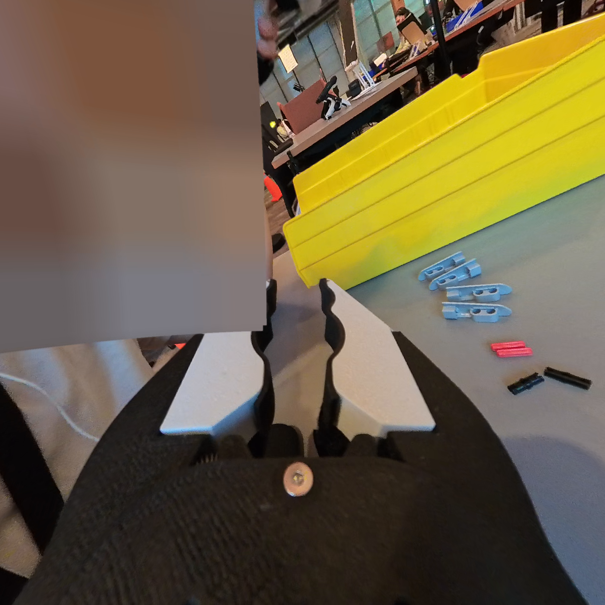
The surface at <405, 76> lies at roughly one hundred eleven centimetres from the camera.
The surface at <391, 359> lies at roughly eight centimetres from the camera.
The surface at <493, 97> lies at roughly thirty-two centimetres from the camera.
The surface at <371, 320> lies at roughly ten centimetres from the camera.
